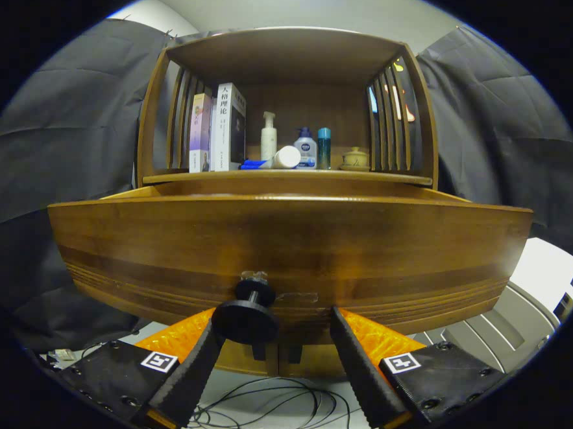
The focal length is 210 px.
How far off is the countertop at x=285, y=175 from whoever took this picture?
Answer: About 30.8 centimeters from the camera.
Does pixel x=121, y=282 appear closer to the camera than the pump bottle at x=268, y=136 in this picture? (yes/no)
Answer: yes
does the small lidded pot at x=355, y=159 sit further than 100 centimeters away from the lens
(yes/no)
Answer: no
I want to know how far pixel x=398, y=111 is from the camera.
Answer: Pixel x=398, y=111 sits about 41.4 centimeters away.
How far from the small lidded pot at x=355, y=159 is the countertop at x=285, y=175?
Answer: approx 31.8 centimeters
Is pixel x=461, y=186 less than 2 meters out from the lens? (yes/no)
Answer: yes
